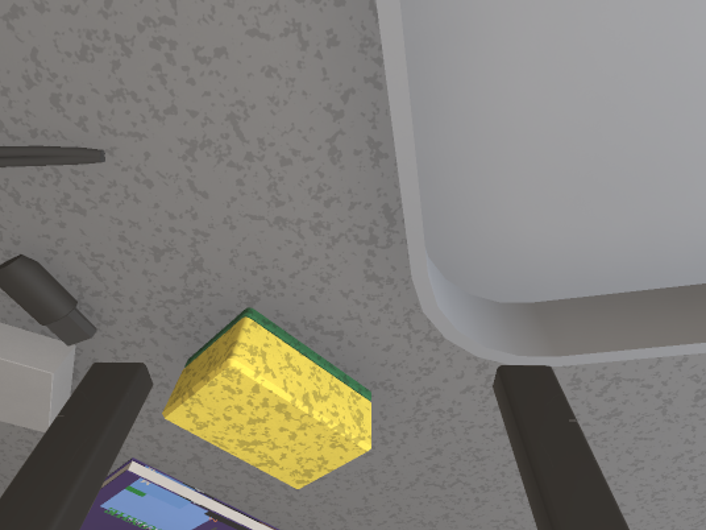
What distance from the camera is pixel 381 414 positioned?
0.25 m

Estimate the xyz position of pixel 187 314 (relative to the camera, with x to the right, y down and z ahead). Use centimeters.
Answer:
(-8.0, 2.4, 21.1)

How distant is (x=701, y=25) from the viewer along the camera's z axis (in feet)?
0.43

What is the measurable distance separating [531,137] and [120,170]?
0.16m

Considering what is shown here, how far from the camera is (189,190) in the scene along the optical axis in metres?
0.17

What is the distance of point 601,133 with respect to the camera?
152mm

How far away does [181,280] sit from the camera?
0.655ft

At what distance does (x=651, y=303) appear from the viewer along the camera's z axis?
0.18m

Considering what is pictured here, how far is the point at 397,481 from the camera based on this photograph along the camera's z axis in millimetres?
288

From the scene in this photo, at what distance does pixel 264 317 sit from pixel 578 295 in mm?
144

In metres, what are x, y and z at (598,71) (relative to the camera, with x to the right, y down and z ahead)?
(0.080, -0.063, 0.141)

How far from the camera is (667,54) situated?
0.14 metres

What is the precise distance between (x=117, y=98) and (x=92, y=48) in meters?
0.02
